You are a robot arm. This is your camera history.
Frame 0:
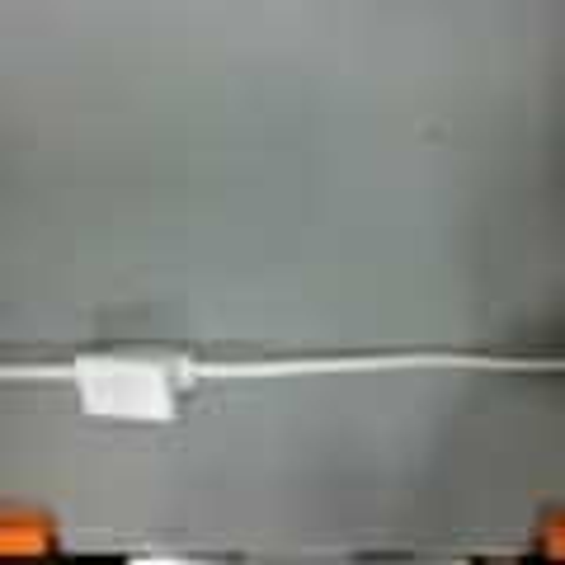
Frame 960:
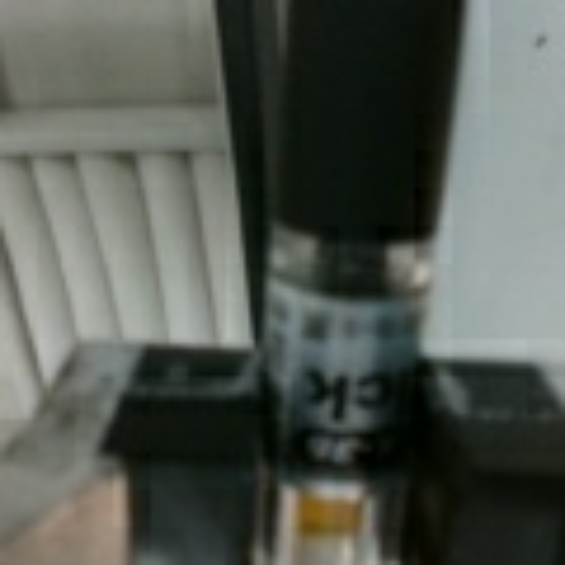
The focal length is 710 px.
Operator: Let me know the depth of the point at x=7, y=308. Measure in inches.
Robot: 5.9
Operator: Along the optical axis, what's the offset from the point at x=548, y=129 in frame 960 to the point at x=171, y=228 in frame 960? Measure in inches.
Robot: -3.1
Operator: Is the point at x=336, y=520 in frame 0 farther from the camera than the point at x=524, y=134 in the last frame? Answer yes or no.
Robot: yes
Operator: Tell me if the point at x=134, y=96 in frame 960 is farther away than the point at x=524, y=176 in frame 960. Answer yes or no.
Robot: no
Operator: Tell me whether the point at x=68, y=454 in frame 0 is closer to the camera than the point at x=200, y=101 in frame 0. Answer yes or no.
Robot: no
